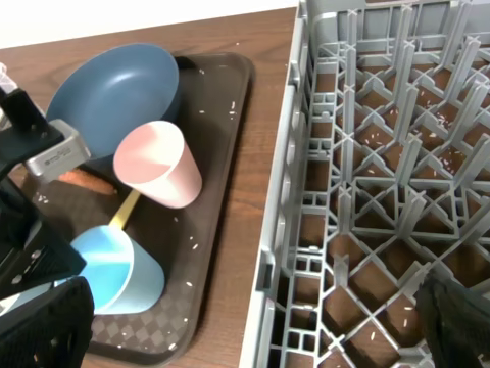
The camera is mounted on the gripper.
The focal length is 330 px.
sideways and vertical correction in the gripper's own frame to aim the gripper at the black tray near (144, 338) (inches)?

It's 4.2 in left and 8.2 in down.

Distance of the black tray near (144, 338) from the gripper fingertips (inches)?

That's about 11.3 in.

